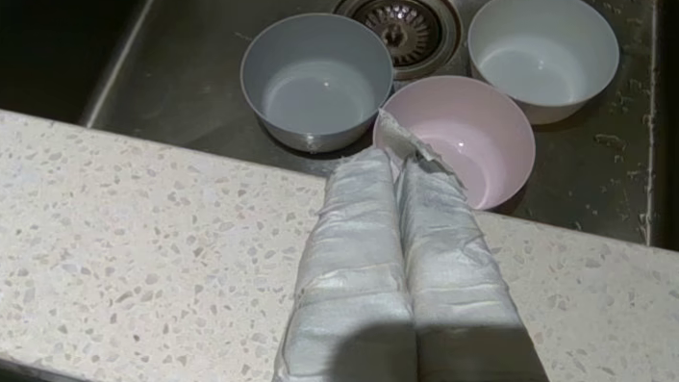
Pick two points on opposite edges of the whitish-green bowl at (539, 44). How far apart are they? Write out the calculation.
Actual size ≈ 12.0 cm
Edge pixels: (489, 0), (596, 95)
Size in pixels = √((596 − 489)² + (95 − 0)²) = 143 px
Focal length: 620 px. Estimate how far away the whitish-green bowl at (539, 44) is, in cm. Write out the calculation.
Distance from the camera = focal length × actual size / size in pixels = 620 × 12.0 / 143 = 52.0 cm
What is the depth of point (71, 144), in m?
0.243
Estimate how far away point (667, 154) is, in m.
0.482
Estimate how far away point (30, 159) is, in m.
0.240
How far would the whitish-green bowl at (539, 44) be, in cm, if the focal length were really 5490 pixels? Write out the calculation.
Distance from the camera = focal length × actual size / size in pixels = 5490 × 12.0 / 143 = 460.7 cm
